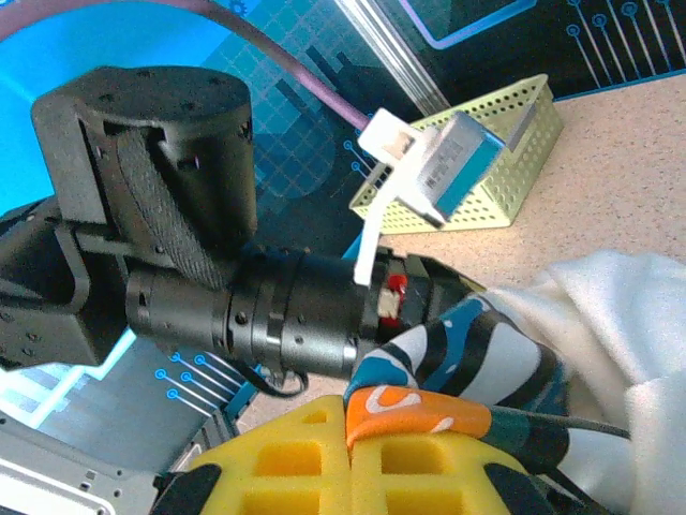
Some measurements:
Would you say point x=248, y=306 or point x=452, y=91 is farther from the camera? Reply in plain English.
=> Of the two, point x=248, y=306 and point x=452, y=91, the farther is point x=452, y=91.
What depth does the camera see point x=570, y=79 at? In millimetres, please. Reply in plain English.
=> The distance from the camera to point x=570, y=79 is 628 mm.
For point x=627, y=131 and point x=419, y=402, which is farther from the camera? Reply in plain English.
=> Of point x=627, y=131 and point x=419, y=402, the more remote from the camera is point x=627, y=131.
